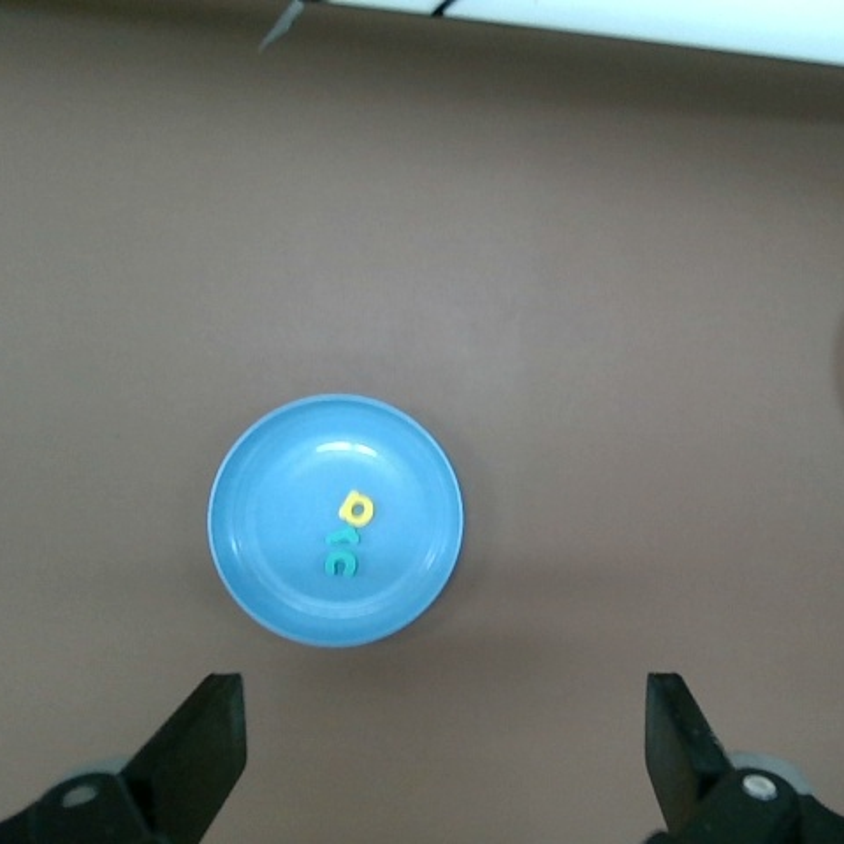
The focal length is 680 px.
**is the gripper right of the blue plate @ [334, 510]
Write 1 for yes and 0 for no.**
1

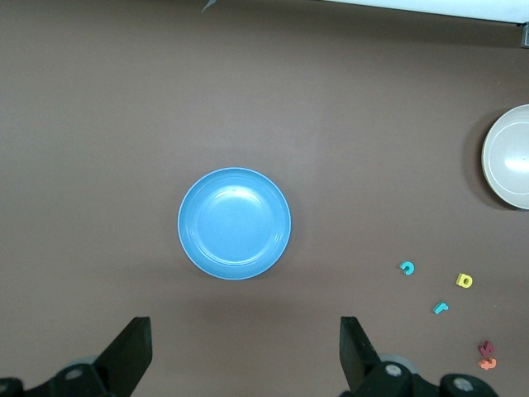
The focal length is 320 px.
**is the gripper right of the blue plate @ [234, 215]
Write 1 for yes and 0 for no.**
1

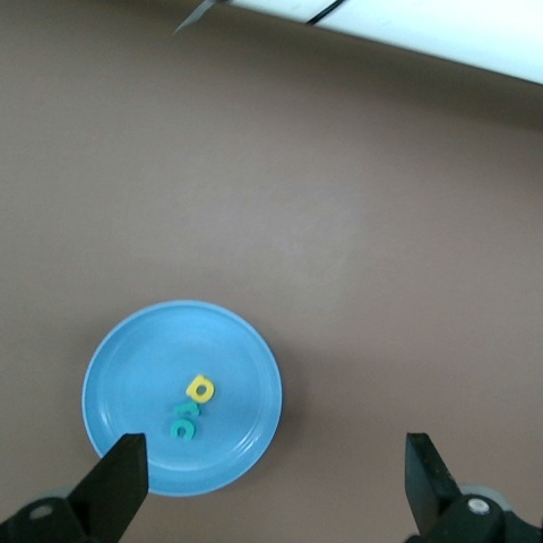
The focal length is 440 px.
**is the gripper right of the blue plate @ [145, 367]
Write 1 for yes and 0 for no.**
1

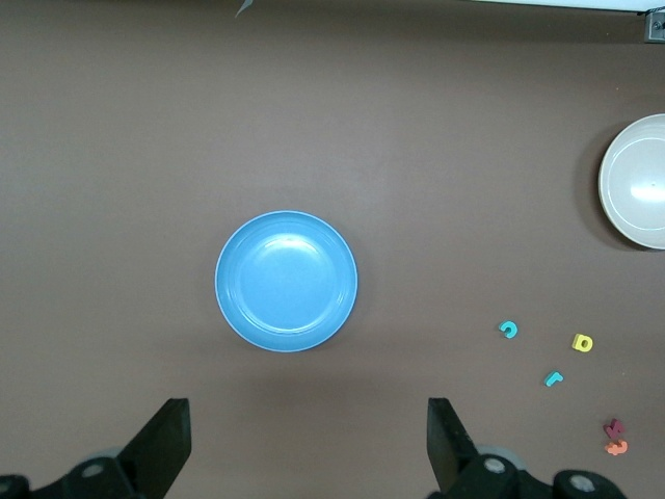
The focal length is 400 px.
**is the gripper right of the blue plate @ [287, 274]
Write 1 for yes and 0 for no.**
1

